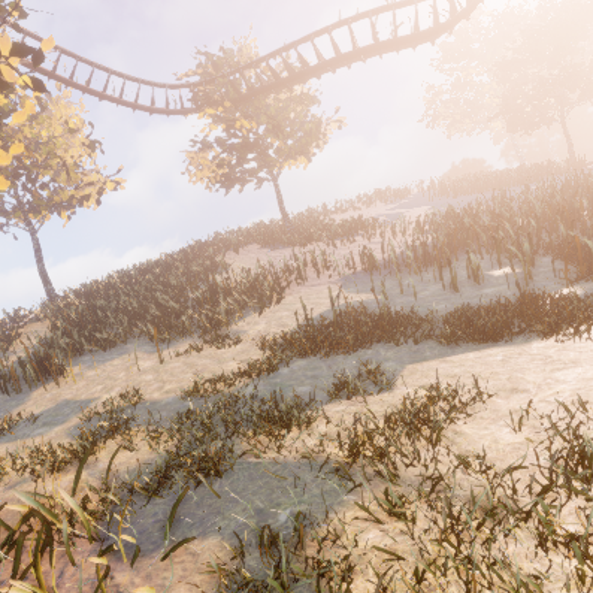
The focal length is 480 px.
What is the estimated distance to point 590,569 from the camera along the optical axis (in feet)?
11.6

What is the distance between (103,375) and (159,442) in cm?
637

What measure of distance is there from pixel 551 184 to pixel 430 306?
1747 centimetres

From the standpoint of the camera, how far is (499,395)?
7.01 metres

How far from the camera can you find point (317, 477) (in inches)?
212

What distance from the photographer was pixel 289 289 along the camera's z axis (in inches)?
736

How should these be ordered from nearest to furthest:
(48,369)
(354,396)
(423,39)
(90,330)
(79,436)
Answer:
1. (354,396)
2. (79,436)
3. (48,369)
4. (90,330)
5. (423,39)

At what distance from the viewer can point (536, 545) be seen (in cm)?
387

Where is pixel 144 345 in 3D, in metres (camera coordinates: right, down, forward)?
(-5.22, 1.69, 15.67)

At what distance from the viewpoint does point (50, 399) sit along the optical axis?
12040 mm

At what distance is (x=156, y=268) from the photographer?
2816 centimetres

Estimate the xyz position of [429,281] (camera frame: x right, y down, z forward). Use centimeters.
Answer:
(385, -40, 1475)

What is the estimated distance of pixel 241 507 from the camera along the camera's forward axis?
17.7 ft

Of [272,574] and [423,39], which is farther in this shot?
[423,39]

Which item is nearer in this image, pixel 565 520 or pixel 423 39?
pixel 565 520

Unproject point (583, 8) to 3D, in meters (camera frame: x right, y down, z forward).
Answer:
(21.26, -21.61, 39.48)

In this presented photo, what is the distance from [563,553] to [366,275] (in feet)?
47.2

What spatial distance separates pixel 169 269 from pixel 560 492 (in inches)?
957

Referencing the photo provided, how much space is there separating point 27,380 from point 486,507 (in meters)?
13.1

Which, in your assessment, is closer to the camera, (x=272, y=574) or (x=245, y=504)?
(x=272, y=574)

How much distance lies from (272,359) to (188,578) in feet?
19.7

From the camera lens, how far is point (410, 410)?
659 cm

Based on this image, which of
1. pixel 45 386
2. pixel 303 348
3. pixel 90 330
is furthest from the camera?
pixel 90 330
